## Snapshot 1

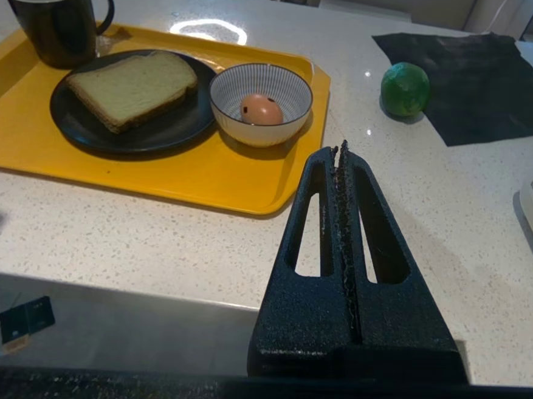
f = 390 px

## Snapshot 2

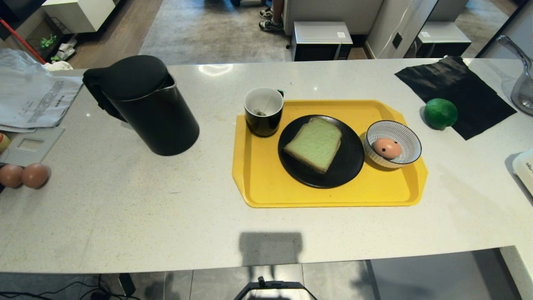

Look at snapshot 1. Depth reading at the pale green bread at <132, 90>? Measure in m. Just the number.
0.474
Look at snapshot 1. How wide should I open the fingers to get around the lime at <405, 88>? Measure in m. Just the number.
0.063
